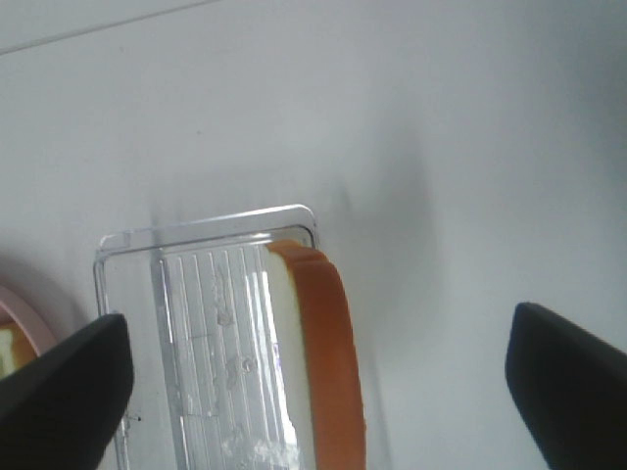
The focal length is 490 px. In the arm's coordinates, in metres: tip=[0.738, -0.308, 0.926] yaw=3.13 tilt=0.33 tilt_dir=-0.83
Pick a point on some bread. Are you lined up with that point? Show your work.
Bread: pixel (16, 350)
Going straight down, the gripper lands at: (376, 231)
Offset right in the picture ≈ -0.231 m
Offset up in the picture ≈ -0.083 m
Picture right, in the arm's axes = (cos(yaw), sin(yaw)) = (cos(3.13), sin(3.13)) = (-1.000, 0.012)
Picture up, in the arm's axes = (-sin(yaw), cos(yaw)) = (-0.012, -1.000)
Move = offset right × picture right + offset up × picture up = -0.231 × (-1.000, 0.012) + (-0.083) × (-0.012, -1.000) = (0.232, 0.080) m
Goal = tip + move = (0.738, -0.308) + (0.232, 0.080) = (0.970, -0.228) m
Length of the move = √(0.232² + 0.080²) = 0.245 m
Lined up (within 0.02 m)? 0.245 ≥ 0.02, so no
